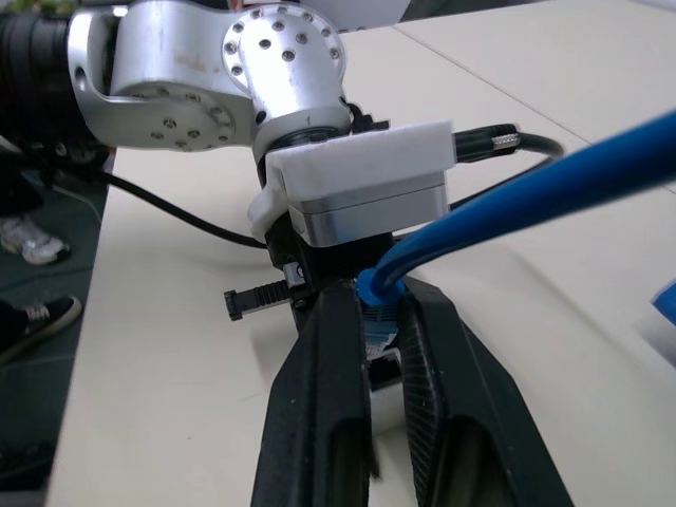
> Camera-to-surface at (292,93) range?
[a] 169 millimeters
[b] 270 millimeters
[a]
> Camera-to-surface at (545,260) range?
[a] 128 millimeters
[b] 248 millimeters
[c] 66 millimeters
[b]
> Camera-to-surface at (349,237) range?
[a] 189 millimeters
[b] 112 millimeters
[c] 320 millimeters
[d] 540 millimeters
[b]
